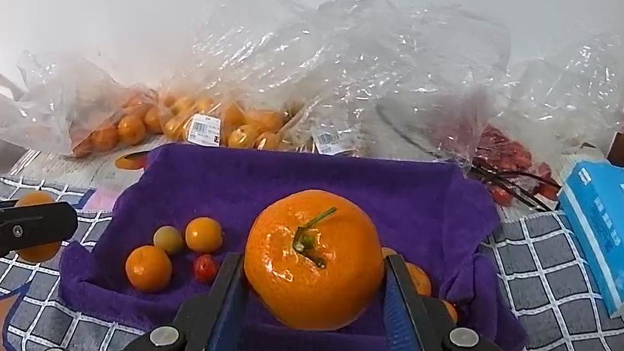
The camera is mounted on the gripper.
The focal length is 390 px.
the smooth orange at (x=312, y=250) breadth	4 cm.
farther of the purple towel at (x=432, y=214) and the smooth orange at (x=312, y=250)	The purple towel.
